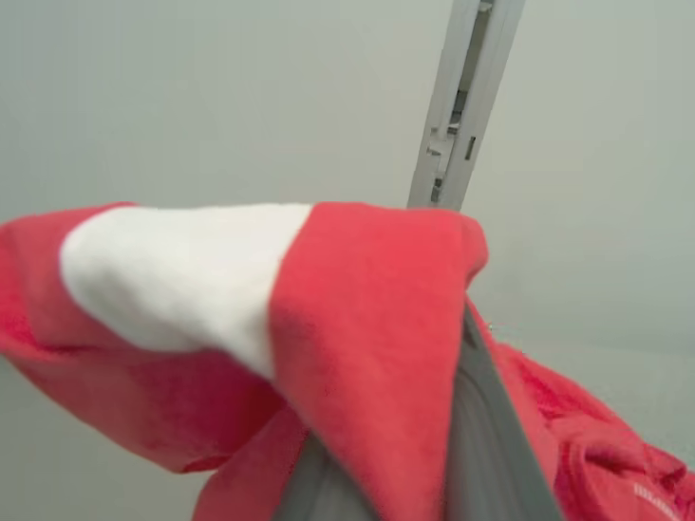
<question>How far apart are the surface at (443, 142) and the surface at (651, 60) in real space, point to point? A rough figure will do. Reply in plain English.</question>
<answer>About 12 inches.</answer>
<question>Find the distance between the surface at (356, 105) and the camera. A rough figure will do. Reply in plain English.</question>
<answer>Around 23 inches.</answer>
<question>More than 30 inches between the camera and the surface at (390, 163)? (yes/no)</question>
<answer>No.</answer>
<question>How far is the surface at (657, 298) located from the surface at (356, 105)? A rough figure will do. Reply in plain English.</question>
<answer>Straight line: 22 inches.</answer>
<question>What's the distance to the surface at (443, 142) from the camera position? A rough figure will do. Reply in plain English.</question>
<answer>24 inches.</answer>
